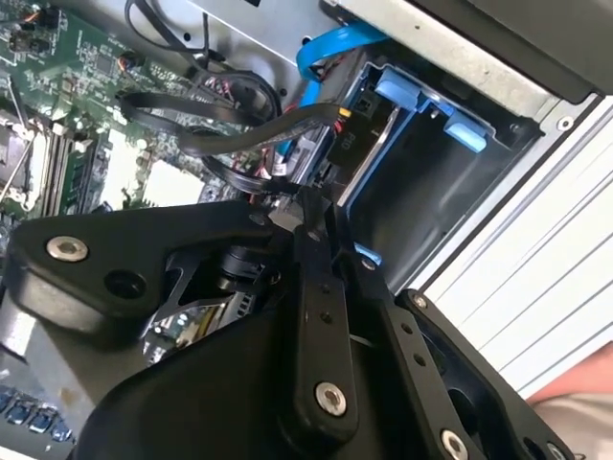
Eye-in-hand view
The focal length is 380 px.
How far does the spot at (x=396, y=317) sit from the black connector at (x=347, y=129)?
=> Roughly 8.6 cm.
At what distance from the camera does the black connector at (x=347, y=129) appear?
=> Roughly 15.4 cm.
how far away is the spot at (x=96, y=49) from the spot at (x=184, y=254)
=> Roughly 27.1 cm.
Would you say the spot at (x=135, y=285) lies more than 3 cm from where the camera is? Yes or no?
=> Yes.
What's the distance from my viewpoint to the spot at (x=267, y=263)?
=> Roughly 11.0 cm.
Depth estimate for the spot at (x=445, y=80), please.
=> Roughly 13.7 cm.
